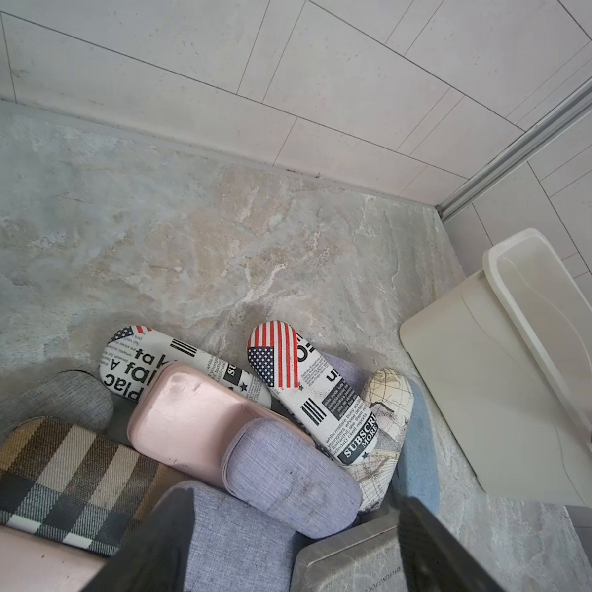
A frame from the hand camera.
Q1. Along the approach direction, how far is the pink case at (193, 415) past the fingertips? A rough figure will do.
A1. Roughly 14 centimetres.

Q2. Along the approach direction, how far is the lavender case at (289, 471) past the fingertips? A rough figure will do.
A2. Roughly 12 centimetres.

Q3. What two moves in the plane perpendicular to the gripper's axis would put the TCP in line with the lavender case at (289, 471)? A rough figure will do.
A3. 1 centimetre to the left, 14 centimetres down.

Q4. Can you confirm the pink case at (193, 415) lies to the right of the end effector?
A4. no

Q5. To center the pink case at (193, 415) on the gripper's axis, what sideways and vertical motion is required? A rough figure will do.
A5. It's 8 centimetres left and 10 centimetres down in the gripper's frame.

